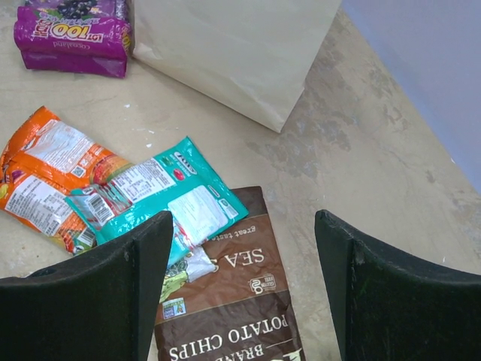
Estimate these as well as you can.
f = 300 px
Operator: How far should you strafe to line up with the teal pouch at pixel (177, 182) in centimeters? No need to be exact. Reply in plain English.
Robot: 8 centimeters to the left, roughly.
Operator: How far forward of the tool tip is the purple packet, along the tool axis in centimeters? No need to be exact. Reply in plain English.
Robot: Looks like 31 centimeters.
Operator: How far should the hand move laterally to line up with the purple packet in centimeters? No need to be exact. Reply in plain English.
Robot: Just about 24 centimeters to the left.
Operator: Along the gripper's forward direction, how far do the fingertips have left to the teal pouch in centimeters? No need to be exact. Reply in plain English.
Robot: 15 centimeters or so.
